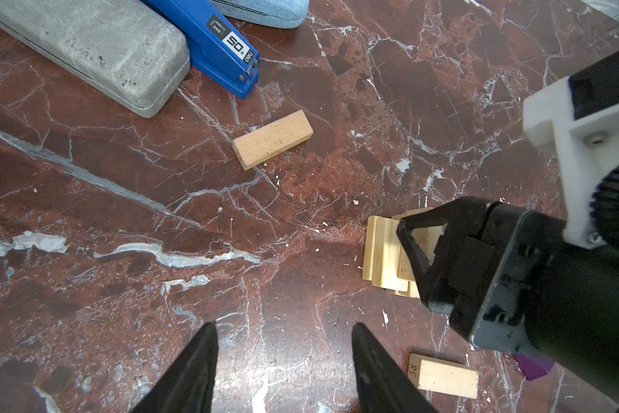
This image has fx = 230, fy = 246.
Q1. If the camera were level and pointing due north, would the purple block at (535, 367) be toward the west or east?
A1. east

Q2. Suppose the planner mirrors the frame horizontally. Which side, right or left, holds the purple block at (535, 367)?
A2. left

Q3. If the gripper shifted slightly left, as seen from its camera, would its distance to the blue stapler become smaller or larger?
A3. smaller

